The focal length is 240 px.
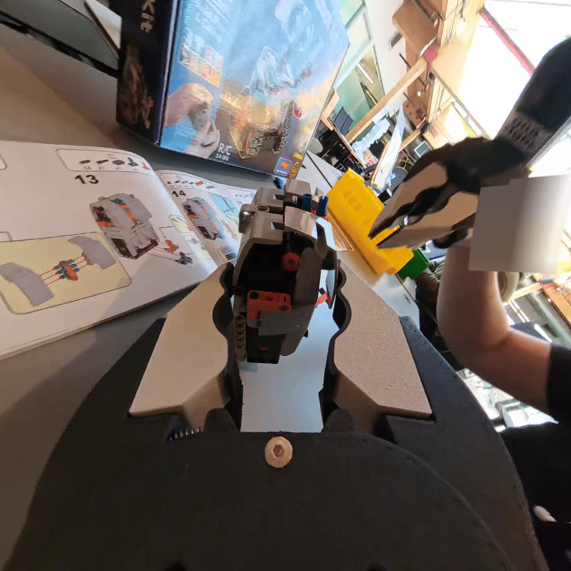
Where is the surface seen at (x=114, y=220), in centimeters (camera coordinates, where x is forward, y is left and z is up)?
(16.2, 11.5, 4.4)

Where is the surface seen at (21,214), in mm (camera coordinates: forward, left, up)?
(130, 143, 39)

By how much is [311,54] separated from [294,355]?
15.28 inches

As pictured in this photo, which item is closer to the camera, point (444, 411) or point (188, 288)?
point (444, 411)

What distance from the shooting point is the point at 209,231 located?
23.0cm

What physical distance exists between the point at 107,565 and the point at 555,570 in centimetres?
42.1

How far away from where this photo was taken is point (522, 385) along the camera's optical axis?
345 millimetres

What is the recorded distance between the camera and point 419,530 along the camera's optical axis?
40 millimetres

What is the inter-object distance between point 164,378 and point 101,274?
4.25 inches

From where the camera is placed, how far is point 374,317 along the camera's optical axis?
0.299 ft

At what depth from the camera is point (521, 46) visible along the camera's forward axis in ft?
14.457

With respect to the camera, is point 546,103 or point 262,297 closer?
point 262,297

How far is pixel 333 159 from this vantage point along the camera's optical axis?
174.13 inches

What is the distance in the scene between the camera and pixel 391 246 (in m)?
0.225

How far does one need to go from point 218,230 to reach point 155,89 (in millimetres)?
121

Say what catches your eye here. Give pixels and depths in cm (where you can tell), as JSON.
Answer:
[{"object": "partly built brick model", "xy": [271, 247], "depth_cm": 11.3}, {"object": "open instruction booklet", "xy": [92, 231], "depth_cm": 15.0}, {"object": "blue kit box", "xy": [247, 86], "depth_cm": 26.3}, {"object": "yellow bin", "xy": [355, 213], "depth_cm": 64.1}, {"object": "green block", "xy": [414, 266]}]

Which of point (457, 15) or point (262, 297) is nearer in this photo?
point (262, 297)

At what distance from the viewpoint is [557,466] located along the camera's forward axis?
0.960ft
